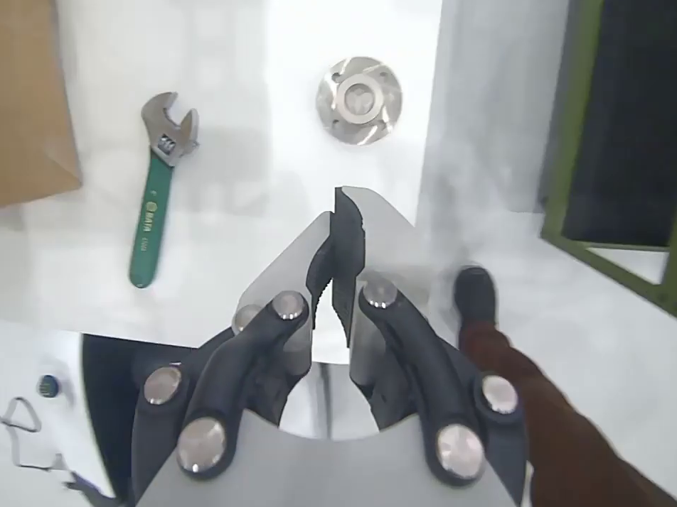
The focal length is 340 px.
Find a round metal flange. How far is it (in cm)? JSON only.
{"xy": [359, 95], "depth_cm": 21.3}
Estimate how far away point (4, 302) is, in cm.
29.0
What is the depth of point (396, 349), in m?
0.078
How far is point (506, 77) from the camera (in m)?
0.775
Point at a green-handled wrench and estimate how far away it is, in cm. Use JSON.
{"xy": [169, 140], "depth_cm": 23.9}
